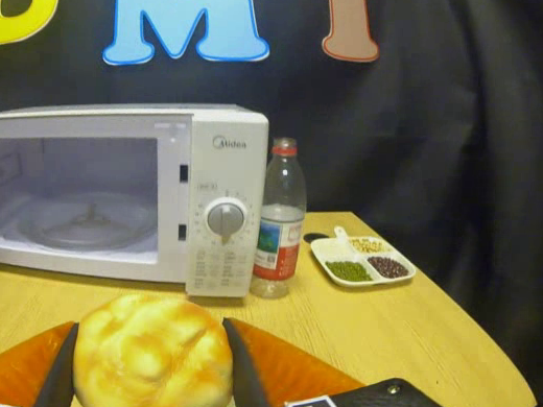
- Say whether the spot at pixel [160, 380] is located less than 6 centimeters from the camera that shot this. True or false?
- False
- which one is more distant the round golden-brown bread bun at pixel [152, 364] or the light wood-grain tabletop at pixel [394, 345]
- The light wood-grain tabletop
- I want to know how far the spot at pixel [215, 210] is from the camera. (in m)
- Approximately 0.354 meters
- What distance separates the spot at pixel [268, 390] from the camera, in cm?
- Approximately 9.1 centimeters
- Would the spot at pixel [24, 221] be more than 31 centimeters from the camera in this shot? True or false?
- True
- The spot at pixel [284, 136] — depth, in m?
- Approximately 0.712 meters
